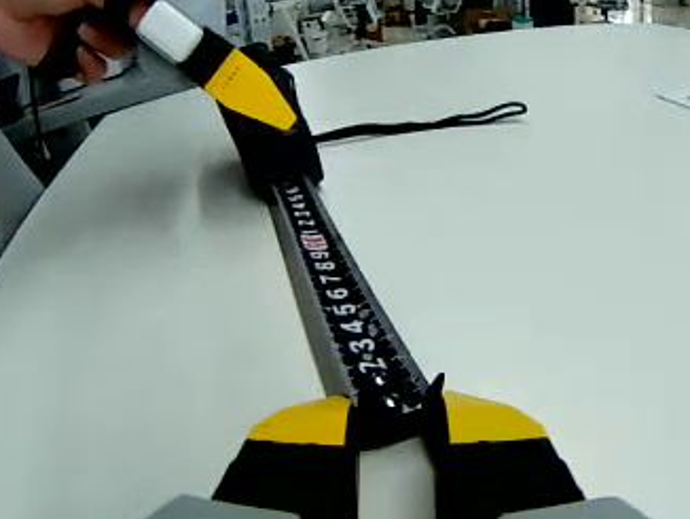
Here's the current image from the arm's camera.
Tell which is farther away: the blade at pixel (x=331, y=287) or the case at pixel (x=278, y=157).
The case.
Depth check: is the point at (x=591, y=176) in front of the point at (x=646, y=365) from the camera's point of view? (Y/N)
N.
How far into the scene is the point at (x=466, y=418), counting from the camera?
9 cm.
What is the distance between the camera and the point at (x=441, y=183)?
26 cm.
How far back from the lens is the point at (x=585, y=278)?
17 cm.
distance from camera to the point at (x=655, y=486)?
9 cm.
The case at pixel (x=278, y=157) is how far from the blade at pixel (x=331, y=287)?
11 cm.
